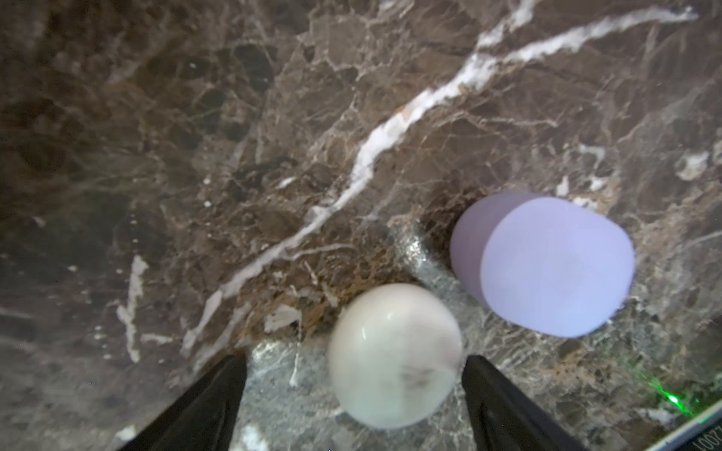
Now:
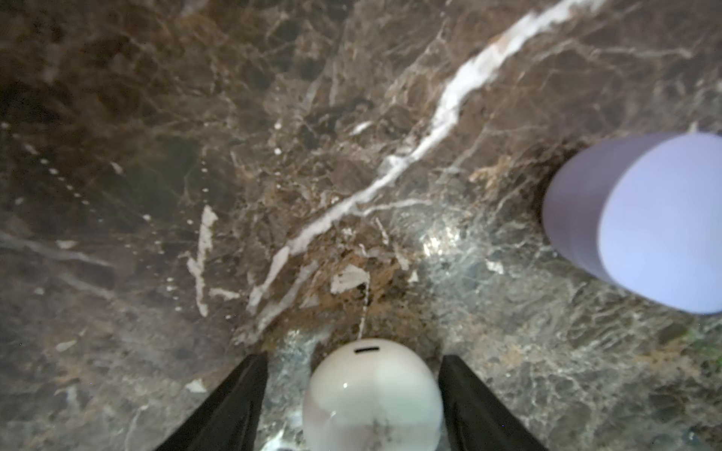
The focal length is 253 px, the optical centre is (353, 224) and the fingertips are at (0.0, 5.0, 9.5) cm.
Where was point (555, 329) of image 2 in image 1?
[472, 352]
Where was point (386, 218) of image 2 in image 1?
[314, 261]
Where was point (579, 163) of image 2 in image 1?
[473, 211]
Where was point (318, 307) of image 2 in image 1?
[253, 346]
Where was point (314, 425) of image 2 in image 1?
out of view
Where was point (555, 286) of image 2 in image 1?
[469, 314]
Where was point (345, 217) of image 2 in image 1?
[275, 261]
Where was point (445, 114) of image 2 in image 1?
[361, 170]
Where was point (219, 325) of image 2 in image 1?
[152, 369]
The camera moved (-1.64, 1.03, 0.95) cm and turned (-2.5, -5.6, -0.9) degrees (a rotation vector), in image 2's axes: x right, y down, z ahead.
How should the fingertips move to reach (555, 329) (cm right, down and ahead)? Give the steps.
Same point in image 1: (472, 352)
Lens distortion: small
With the camera's turn undone = (472, 352) rotated by (2.5, 5.6, 0.9) degrees = (499, 347)
Disparity in x = 499 - 555 = -56 px
Pixels from centre = 499 - 353 = 146 px
Depth = (focal length * move right - pixels from centre * move ahead) / disparity = (253 * (-1.64) - 146 * 0.95) / (-56) = (-414.92 - 138.7) / (-56) = -553.62 / (-56) = 9.9 cm
Right of the camera ~ 7.9 cm
Down from the camera ~ 3.8 cm
From the fingertips = (right, down, depth) - fingertips = (7.9, 3.8, 9.9) - (0.0, 5.0, 9.5) = (7.9, -1.2, 0.4) cm
Between the fingers? no
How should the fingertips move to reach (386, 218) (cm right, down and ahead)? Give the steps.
Same point in image 1: (314, 261)
Lens distortion: small
With the camera's turn undone = (314, 261) rotated by (2.5, 5.6, 0.9) degrees = (339, 249)
Disparity in x = 339 - 386 = -47 px
Pixels from centre = 339 - 353 = -14 px
Depth = (focal length * move right - pixels from centre * move ahead) / disparity = (253 * (-1.64) - (-14) * 0.95) / (-47) = (-414.92 - (-13.3)) / (-47) = -401.62 / (-47) = 8.5 cm
Right of the camera = (x - centre x) * depth / focal length = (386 - 353) * 8.5 / 253 = 1.1 cm
Down from the camera = (y - centre y) * depth / focal length = (218 - 224) * 8.5 / 253 = -0.2 cm
From the fingertips = (right, down, depth) - fingertips = (1.1, -0.2, 8.5) - (0.0, 5.0, 9.5) = (1.1, -5.2, -1.0) cm
Between the fingers? no
